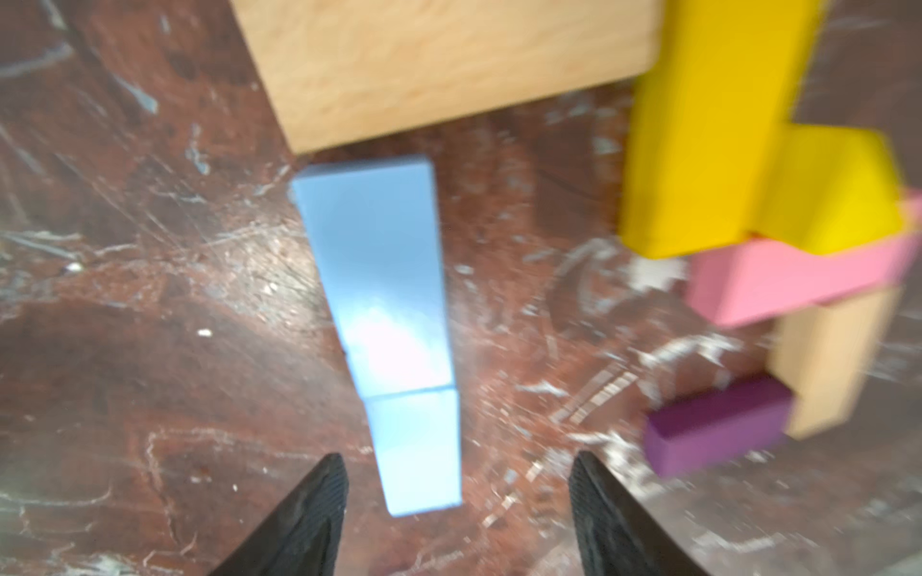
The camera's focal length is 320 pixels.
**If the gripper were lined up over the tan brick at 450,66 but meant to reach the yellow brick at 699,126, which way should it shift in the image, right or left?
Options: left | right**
right

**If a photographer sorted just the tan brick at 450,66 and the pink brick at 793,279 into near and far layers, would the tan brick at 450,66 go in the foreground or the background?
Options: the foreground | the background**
the foreground

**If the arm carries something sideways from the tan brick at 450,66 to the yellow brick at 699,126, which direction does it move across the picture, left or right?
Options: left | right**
right

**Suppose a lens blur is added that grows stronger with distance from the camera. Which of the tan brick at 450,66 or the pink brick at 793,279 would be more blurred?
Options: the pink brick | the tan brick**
the pink brick

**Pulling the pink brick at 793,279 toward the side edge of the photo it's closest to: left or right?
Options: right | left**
right

